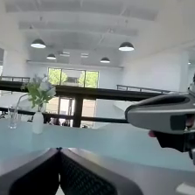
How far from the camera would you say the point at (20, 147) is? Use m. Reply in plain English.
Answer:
The depth is 0.50 m.
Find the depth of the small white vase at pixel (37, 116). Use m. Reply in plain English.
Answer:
0.67 m from the camera.
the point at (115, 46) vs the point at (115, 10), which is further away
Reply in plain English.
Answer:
Looks like the point at (115, 46).
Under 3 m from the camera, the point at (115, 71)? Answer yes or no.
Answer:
no
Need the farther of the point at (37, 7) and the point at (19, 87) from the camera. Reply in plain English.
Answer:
The point at (37, 7) is further away.
